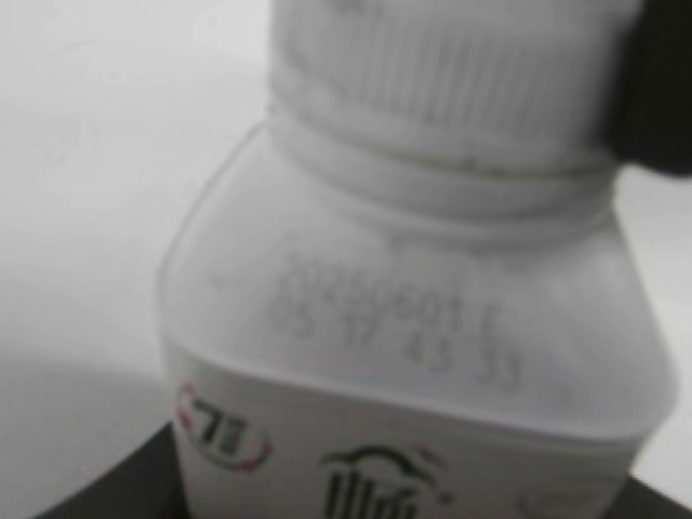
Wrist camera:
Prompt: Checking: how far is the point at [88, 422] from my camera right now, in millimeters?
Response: 147 millimeters

